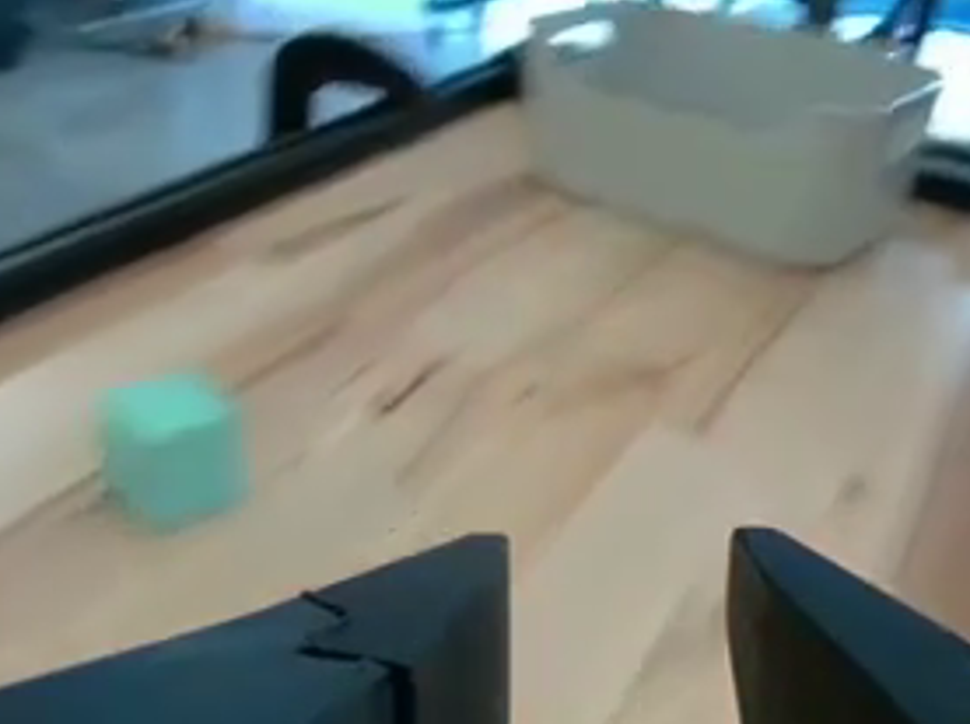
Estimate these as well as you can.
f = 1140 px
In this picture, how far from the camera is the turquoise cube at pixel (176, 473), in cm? Roughly 32.5 centimetres from the viewpoint.
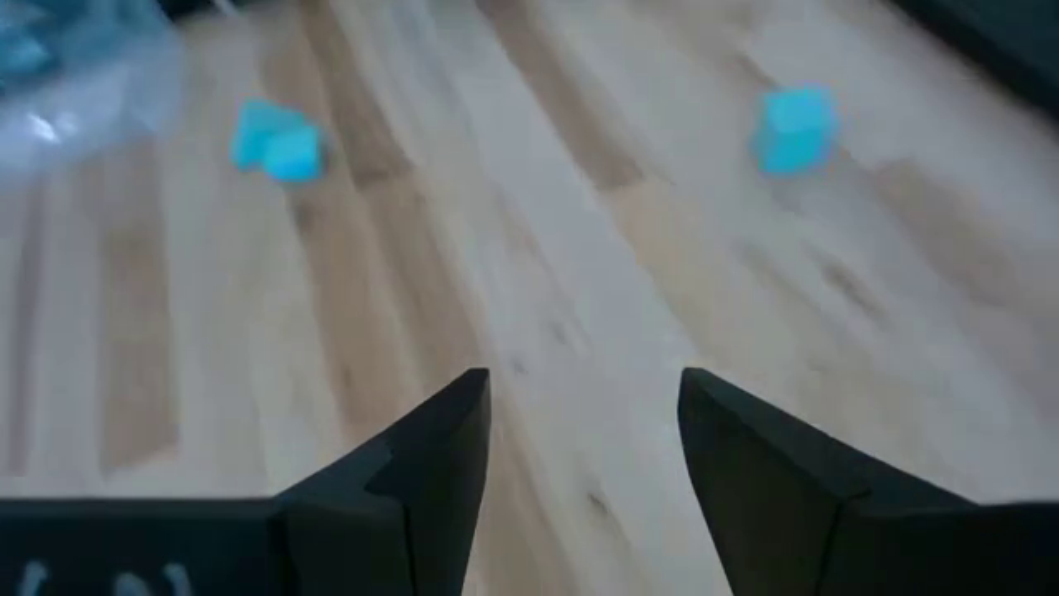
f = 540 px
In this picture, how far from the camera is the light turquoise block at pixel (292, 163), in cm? Roughly 34.5 centimetres from the viewpoint.
